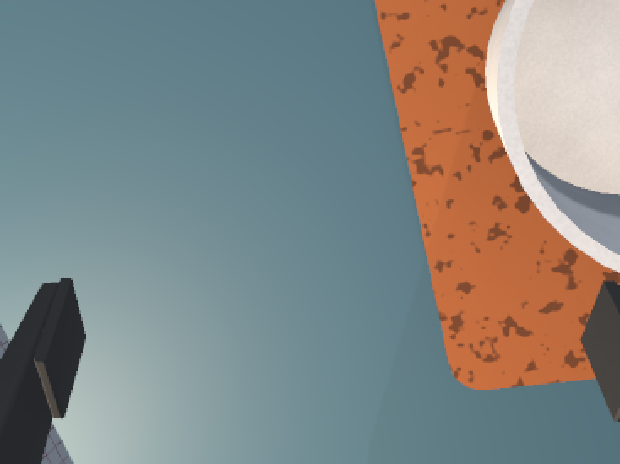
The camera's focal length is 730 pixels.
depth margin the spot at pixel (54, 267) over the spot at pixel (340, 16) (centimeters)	4
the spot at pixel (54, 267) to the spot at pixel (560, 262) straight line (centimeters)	17
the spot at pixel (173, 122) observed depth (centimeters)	24
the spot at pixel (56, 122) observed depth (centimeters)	25
